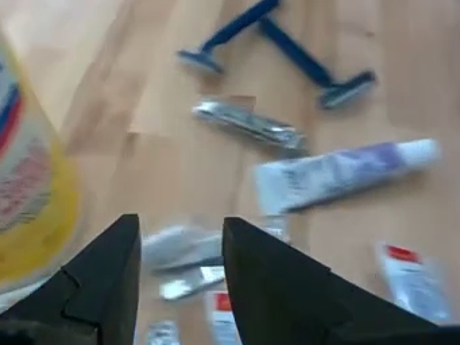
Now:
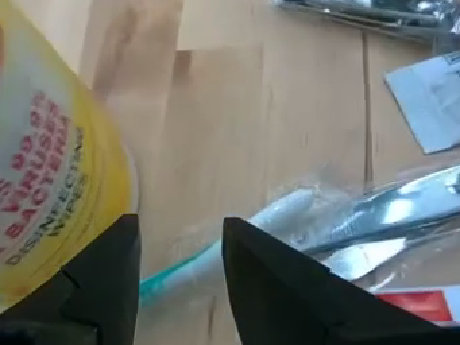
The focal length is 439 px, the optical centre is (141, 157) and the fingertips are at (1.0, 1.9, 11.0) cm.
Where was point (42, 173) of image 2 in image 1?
[28, 181]
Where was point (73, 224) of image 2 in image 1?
[40, 219]
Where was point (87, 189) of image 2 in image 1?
[52, 199]
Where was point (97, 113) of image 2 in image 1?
[66, 159]
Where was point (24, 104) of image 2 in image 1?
[27, 141]
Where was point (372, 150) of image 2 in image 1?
[235, 209]
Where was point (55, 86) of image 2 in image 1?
[44, 136]
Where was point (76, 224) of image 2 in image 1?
[41, 220]
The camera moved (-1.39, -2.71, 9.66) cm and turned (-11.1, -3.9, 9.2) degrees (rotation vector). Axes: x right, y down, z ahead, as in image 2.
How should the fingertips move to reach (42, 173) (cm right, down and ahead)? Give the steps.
In image 1: (28, 181)
Lens distortion: small
Corrected for the turn = (28, 181) rotated by (11.1, 3.9, -9.2) degrees = (57, 111)
Parallax in y = 111 - 173 = -62 px
Pixels from centre = 111 - 157 = -46 px
Depth = (focal length * move down - pixels from centre * move ahead) / parallax = (439 * (-2.71) - (-46) * 9.66) / (-62) = (-1189.69 - (-444.36)) / (-62) = -745.33 / (-62) = 12.0 cm
Right of the camera = (x - centre x) * depth / focal length = (42 - 141) * 12.0 / 439 = -2.7 cm
Down from the camera = (y - centre y) * depth / focal length = (173 - 157) * 12.0 / 439 = 0.4 cm
From the fingertips = (right, down, depth) - fingertips = (-2.7, 0.4, 12.0) - (1.0, 1.9, 11.0) = (-3.7, -1.5, 1.0) cm
If I closed now, would that point be between the fingertips? maybe
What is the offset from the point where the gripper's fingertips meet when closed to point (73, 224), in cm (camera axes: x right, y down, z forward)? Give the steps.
In image 1: (40, 219)
Lens distortion: small
Corrected for the turn = (40, 219) rotated by (11.1, 3.9, -9.2) degrees = (76, 146)
Parallax in y = 146 - 224 = -78 px
Pixels from centre = 146 - 157 = -11 px
Depth = (focal length * move down - pixels from centre * move ahead) / parallax = (439 * (-2.71) - (-11) * 9.66) / (-78) = (-1189.69 - (-106.26)) / (-78) = -1083.43 / (-78) = 13.9 cm
Right of the camera = (x - centre x) * depth / focal length = (73 - 141) * 13.9 / 439 = -2.2 cm
Down from the camera = (y - centre y) * depth / focal length = (224 - 157) * 13.9 / 439 = 2.1 cm
From the fingertips = (right, down, depth) - fingertips = (-2.2, 2.1, 13.9) - (1.0, 1.9, 11.0) = (-3.2, 0.2, 2.9) cm
If I closed now, would that point be between the fingertips? no
